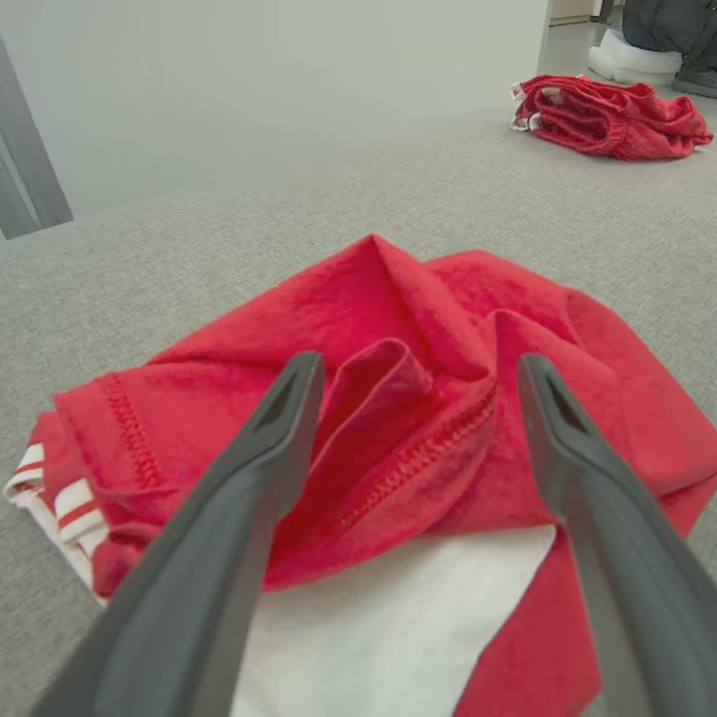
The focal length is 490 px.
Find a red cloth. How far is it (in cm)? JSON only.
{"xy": [610, 120], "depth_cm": 41.1}
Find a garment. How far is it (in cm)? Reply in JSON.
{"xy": [704, 28], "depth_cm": 186.2}
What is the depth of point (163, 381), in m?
0.14
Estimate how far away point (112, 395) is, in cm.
13.5
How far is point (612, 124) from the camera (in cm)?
41.1
